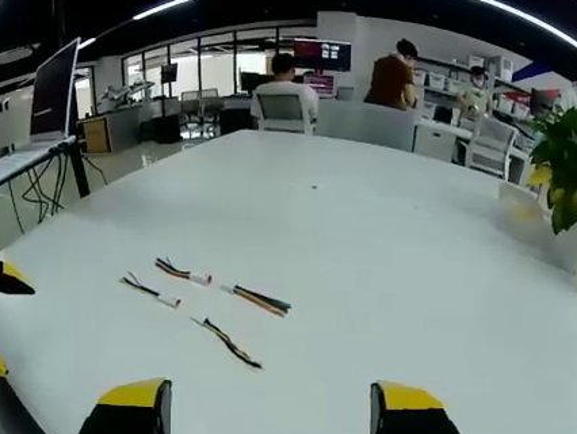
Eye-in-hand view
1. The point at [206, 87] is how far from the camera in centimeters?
546.5
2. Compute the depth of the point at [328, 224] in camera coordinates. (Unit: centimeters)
45.7
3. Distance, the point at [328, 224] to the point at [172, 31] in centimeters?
644.6
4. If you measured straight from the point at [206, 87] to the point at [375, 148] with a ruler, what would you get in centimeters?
548.1
